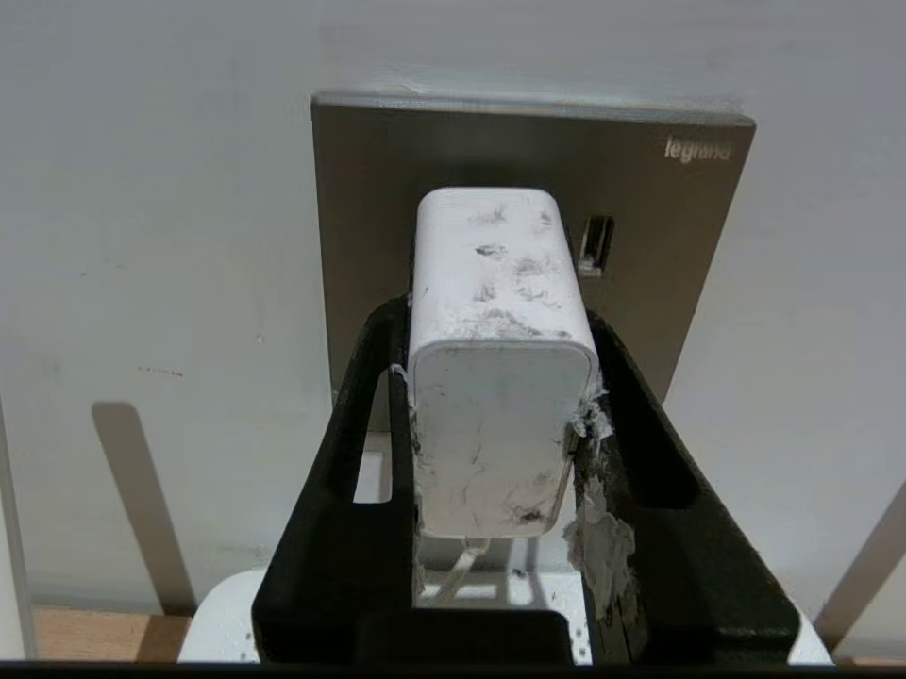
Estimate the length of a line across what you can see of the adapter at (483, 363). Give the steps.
True size ≈ 3.0 cm
Endpoints: (408, 362), (599, 366)
Size in pixels = √((599 - 408)² + (366 - 362)²) = 191 px
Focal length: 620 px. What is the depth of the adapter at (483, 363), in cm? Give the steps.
Depth = focal length × true size / size in pixels = 620 × 3.0 / 191 = 9.7 cm
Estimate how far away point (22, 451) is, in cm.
17.8
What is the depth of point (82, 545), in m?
0.197
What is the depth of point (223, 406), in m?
0.169
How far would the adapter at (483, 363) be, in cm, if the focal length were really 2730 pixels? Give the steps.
Depth = focal length × true size / size in pixels = 2730 × 3.0 / 191 = 42.9 cm
